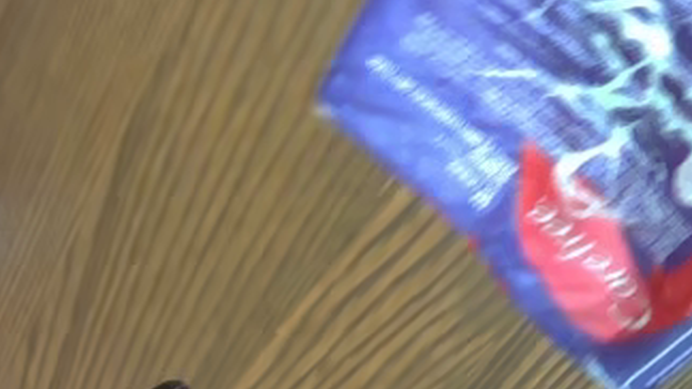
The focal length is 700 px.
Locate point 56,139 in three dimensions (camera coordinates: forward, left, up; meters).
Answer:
(0.377, 0.144, 0.028)

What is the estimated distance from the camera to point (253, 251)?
1.034ft

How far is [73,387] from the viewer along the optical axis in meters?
0.423

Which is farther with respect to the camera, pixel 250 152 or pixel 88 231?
pixel 88 231

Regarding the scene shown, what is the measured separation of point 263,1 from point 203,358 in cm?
17.5

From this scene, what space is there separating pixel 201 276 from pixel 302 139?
0.308 feet

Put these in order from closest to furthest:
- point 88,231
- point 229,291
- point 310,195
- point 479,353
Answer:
point 479,353
point 310,195
point 229,291
point 88,231

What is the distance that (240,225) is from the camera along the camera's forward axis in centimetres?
31.6

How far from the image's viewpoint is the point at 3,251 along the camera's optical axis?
0.430m

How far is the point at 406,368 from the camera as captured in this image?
281 millimetres

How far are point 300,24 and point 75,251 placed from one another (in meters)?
0.195

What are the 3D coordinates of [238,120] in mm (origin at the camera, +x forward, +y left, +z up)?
(302, 44, 31)

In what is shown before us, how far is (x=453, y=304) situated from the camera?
0.260 metres

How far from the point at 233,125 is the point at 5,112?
0.161 metres

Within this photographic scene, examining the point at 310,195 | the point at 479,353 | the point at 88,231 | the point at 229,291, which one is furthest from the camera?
the point at 88,231

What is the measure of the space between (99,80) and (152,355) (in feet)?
0.459

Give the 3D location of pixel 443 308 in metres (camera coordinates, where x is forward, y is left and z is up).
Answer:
(0.264, -0.038, -0.043)

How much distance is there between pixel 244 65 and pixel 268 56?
0.044 ft

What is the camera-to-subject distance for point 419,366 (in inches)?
10.90

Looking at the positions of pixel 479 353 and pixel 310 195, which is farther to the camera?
pixel 310 195

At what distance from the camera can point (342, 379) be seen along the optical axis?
0.992ft

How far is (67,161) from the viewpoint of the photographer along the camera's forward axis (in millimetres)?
376
